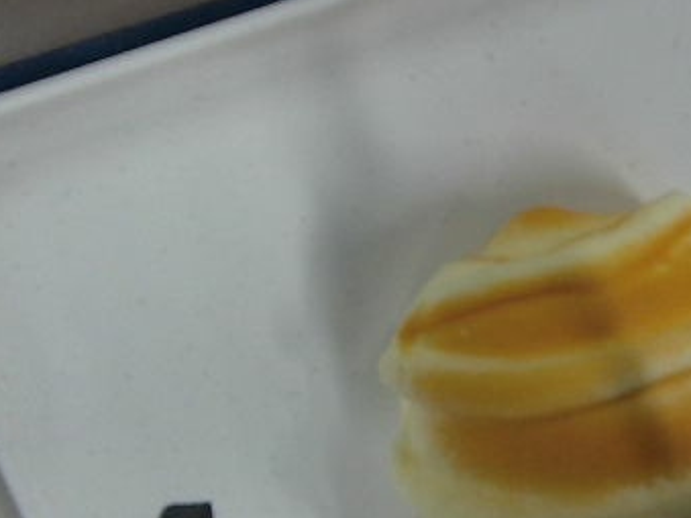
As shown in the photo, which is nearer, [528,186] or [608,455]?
[608,455]

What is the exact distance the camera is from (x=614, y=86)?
166 mm

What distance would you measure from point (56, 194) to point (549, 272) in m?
0.088

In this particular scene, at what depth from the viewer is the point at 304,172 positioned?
0.560ft

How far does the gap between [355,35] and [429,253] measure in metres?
0.042

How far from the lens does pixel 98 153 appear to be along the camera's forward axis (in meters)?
0.170

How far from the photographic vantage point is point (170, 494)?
0.620 feet

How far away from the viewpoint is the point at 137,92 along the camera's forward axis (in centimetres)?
16.6

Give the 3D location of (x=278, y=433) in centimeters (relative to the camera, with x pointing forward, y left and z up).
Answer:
(18.5, 1.3, -3.3)

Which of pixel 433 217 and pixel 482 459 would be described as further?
pixel 433 217

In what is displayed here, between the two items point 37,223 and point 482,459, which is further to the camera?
point 37,223

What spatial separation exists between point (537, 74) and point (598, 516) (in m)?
0.075

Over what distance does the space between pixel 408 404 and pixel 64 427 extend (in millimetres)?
69

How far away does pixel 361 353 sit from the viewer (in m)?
0.181

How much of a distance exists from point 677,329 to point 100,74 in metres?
0.103

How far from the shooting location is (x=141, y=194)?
17.2 centimetres

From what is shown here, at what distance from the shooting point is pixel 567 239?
14.7 cm

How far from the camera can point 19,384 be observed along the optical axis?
18.3 cm

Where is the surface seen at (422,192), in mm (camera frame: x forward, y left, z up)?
(172, -14, 12)

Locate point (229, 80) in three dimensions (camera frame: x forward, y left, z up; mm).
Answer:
(166, 20, 31)
